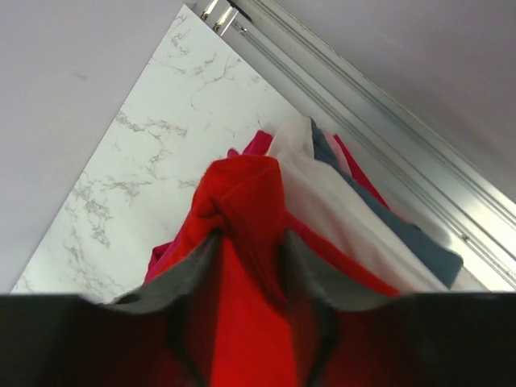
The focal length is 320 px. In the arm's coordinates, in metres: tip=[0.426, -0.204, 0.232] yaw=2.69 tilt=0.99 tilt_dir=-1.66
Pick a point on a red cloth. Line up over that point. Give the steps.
Red cloth: pixel (231, 201)
Where the gripper would land: (252, 238)
Error right in the image ≈ -0.002 m
Error up in the image ≈ 0.017 m
Image right, in the arm's axes = (cos(yaw), sin(yaw)) = (cos(2.69), sin(2.69)) = (-0.900, 0.436)
Image up, in the arm's axes = (-sin(yaw), cos(yaw)) = (-0.436, -0.900)
Move = error right * image right + error up * image up = -0.002 * (-0.900, 0.436) + 0.017 * (-0.436, -0.900) = (-0.006, -0.016) m
New position = tip + move = (0.426, -0.204) + (-0.006, -0.016) = (0.420, -0.220) m
Length of the move = sqrt((-0.006)^2 + (-0.016)^2) = 0.017 m
Lined up before the move (within 0.02 m)? 0.017 < 0.02, so yes
